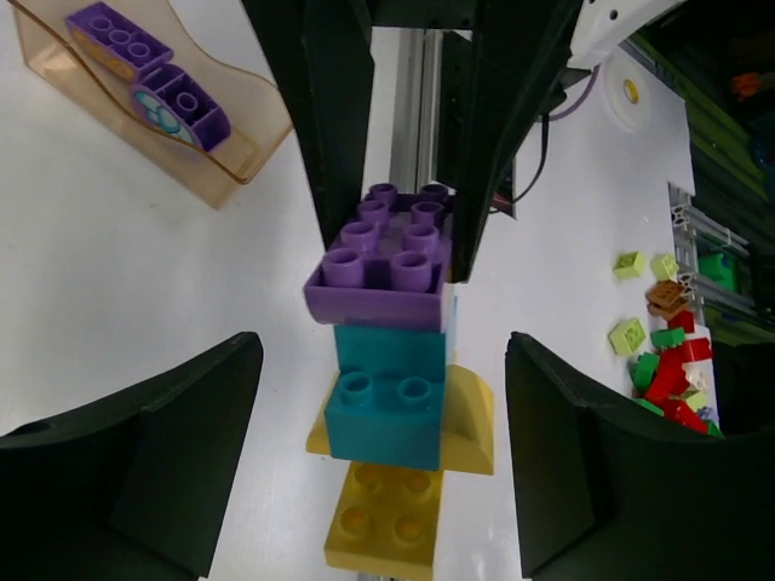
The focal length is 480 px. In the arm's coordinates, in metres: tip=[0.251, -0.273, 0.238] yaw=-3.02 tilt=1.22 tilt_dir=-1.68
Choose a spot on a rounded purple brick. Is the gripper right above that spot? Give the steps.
Rounded purple brick: at (409, 266)
Going straight down, the gripper lands at: (368, 348)
Gap right in the image: about -0.016 m (measured parallel to the ground, though from here the point appears right of the landing spot)
Gap up in the image: about 0.011 m
Image right, in the arm's axes = (cos(yaw), sin(yaw)) = (cos(-3.02), sin(-3.02)) = (-0.993, -0.121)
Image up, in the arm's axes = (-sin(yaw), cos(yaw)) = (0.121, -0.993)
Move = gap right * image right + gap up * image up = -0.016 * (-0.993, -0.121) + 0.011 * (0.121, -0.993) = (0.017, -0.009) m
Target = tip + move = (0.251, -0.273) + (0.017, -0.009) = (0.268, -0.282) m
Distance to move = sqrt(0.017^2 + (-0.009)^2) = 0.019 m
Lined up (within 0.02 m)? 0.019 < 0.02, so yes
